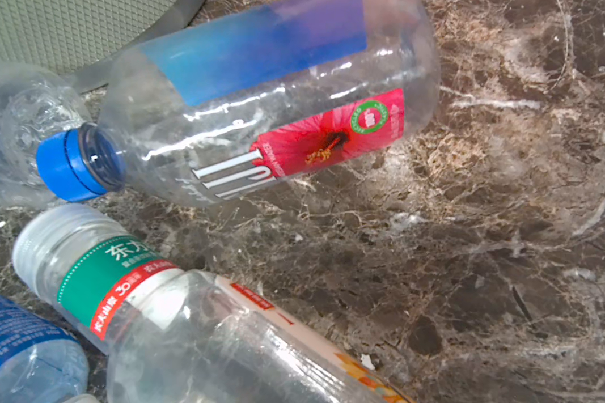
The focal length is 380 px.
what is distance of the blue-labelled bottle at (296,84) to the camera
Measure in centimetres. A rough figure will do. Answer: Approximately 15 cm.
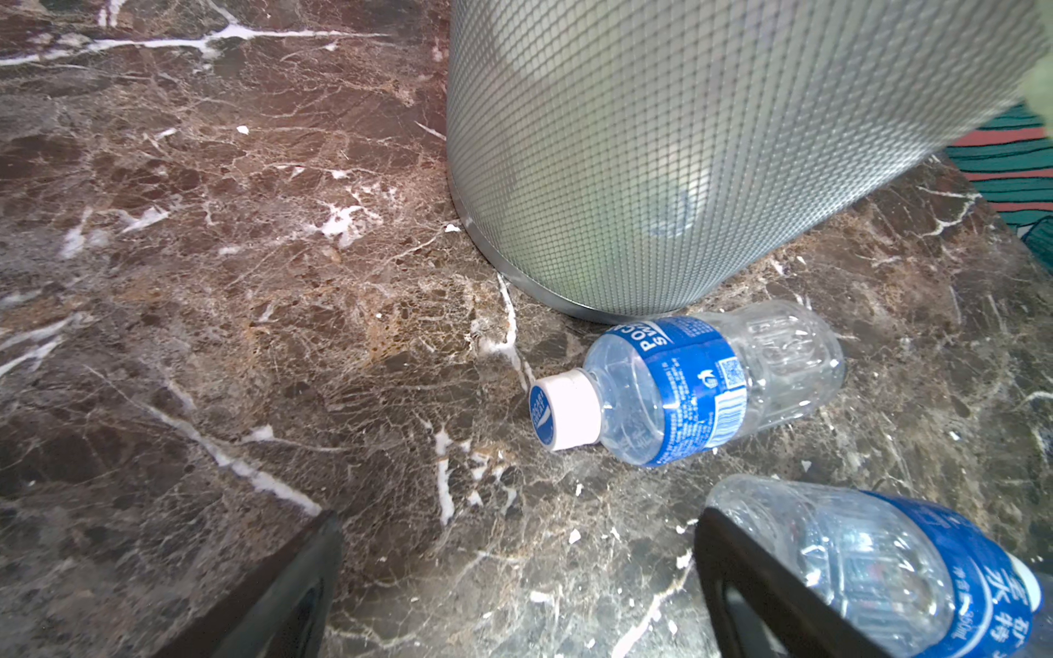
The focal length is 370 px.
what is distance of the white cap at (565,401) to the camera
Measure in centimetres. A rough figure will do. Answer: Approximately 16 cm.
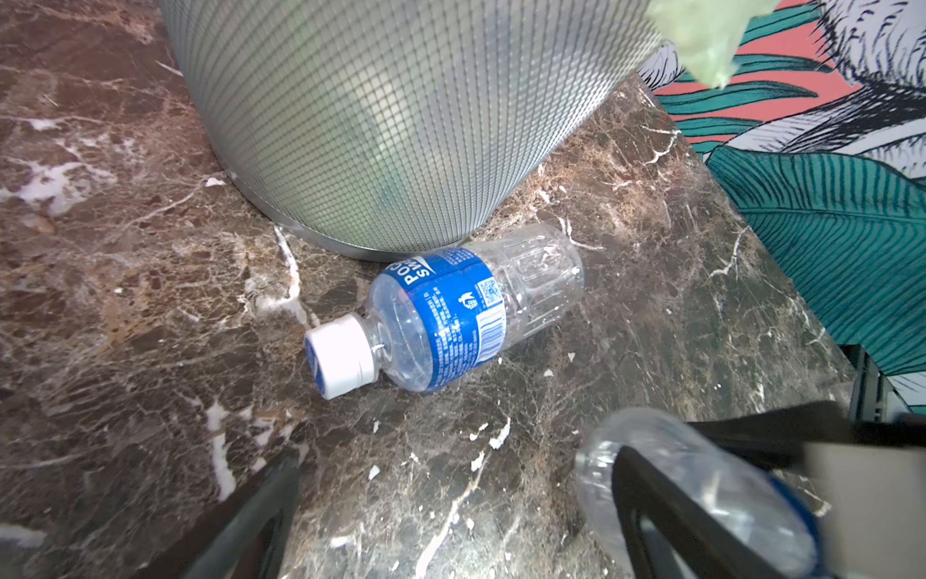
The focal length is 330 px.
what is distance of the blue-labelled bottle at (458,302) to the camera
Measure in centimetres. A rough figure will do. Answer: Approximately 15 cm.
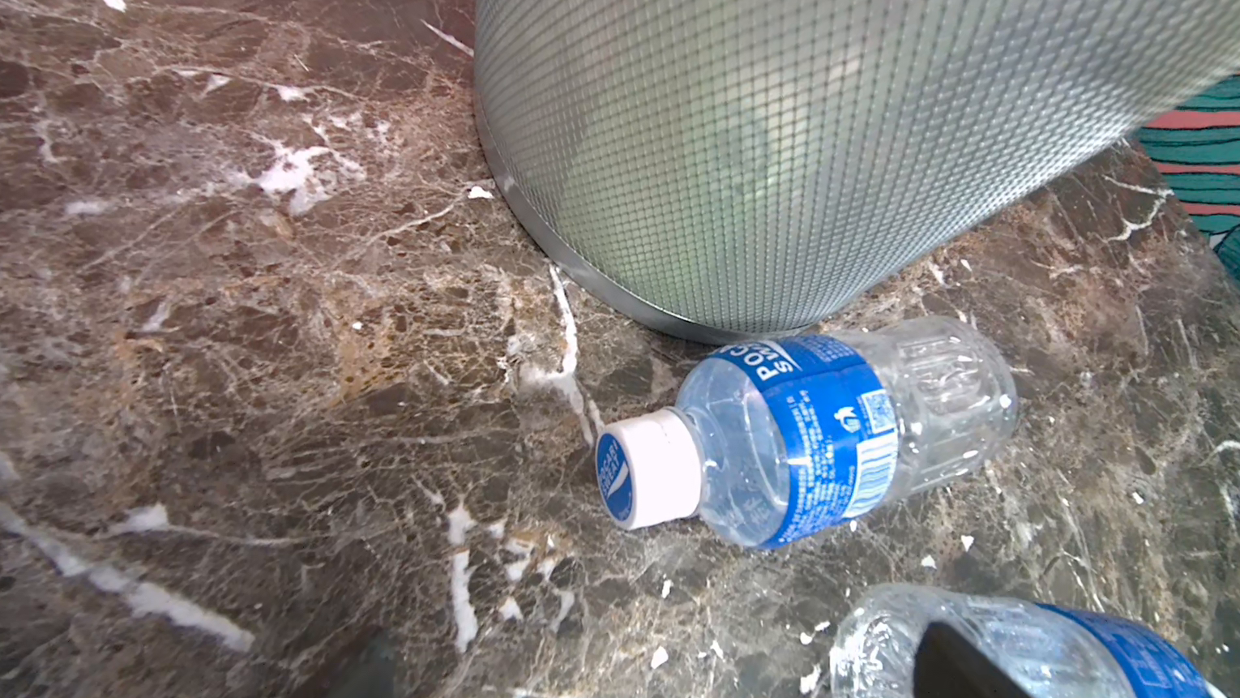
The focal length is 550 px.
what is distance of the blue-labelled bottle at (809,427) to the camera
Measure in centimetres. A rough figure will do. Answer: Approximately 16 cm.
